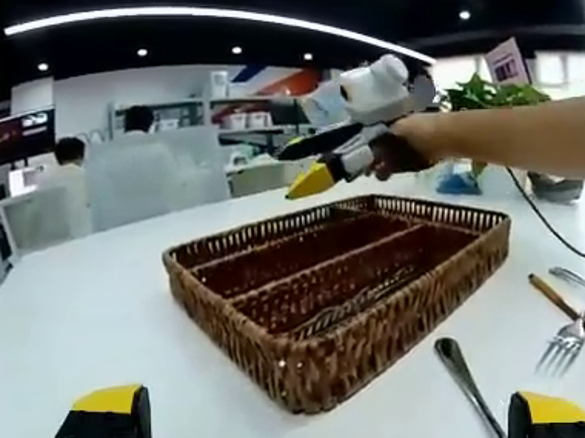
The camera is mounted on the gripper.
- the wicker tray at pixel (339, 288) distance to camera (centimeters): 27.8
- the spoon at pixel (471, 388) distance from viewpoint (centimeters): 15.4
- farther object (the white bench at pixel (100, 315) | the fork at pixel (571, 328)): white bench
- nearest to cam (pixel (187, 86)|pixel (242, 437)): pixel (242, 437)
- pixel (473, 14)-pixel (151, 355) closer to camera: pixel (151, 355)
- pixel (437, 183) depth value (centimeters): 83.1
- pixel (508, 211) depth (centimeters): 55.6
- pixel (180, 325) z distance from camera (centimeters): 28.0
